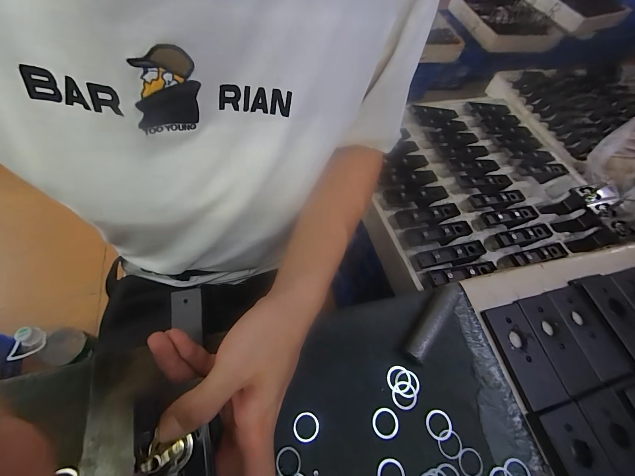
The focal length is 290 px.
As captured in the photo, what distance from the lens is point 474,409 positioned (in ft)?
0.974

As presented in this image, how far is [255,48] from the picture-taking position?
0.191 m

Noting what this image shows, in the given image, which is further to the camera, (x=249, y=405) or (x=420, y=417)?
(x=420, y=417)

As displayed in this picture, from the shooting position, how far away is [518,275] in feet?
1.242

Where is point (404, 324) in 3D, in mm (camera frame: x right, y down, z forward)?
(99, 99, 329)

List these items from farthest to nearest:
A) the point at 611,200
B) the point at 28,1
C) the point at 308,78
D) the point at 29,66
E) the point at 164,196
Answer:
the point at 611,200
the point at 164,196
the point at 308,78
the point at 29,66
the point at 28,1

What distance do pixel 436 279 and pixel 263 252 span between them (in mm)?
311

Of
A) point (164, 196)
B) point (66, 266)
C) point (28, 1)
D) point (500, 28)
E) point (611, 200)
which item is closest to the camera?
point (28, 1)

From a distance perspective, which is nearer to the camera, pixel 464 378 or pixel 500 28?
pixel 464 378

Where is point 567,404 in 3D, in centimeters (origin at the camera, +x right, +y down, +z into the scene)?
(25.5, 17.0, 29.4)

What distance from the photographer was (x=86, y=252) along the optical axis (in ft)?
3.457

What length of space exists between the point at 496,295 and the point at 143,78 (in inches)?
16.36

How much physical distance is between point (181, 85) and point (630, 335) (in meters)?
0.528

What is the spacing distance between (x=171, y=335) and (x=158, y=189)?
11.7cm

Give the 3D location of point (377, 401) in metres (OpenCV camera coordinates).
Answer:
(0.060, 0.164, 0.289)

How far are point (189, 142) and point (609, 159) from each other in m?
1.160

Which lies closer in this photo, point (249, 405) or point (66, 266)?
point (249, 405)

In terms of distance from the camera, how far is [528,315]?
1.122ft

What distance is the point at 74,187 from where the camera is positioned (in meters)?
0.232

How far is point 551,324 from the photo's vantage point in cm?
34.0

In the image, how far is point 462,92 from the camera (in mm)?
1754

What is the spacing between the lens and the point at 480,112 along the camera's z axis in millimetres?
773

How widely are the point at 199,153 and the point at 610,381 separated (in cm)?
47.6
